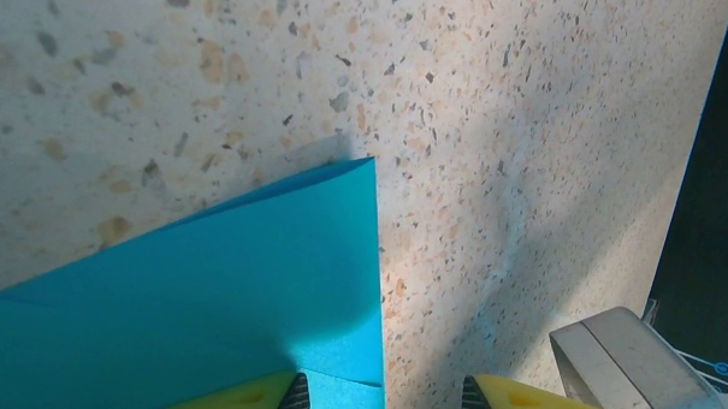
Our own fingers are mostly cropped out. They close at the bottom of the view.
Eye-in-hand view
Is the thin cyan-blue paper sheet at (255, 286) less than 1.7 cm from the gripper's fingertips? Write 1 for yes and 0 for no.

0

